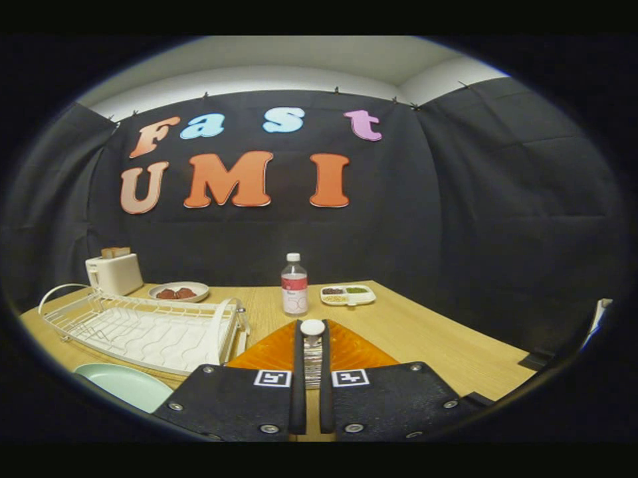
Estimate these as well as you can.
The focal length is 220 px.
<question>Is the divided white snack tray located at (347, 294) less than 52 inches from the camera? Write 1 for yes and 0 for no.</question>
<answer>1</answer>
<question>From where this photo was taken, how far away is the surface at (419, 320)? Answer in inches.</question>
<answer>16.9 inches</answer>
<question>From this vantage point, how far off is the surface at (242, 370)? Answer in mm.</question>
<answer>68 millimetres</answer>
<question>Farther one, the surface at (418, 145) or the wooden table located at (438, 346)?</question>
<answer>the surface at (418, 145)</answer>
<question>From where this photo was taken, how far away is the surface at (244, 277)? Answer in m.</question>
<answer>0.786 metres</answer>
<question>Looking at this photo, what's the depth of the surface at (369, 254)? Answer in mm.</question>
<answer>875 millimetres</answer>
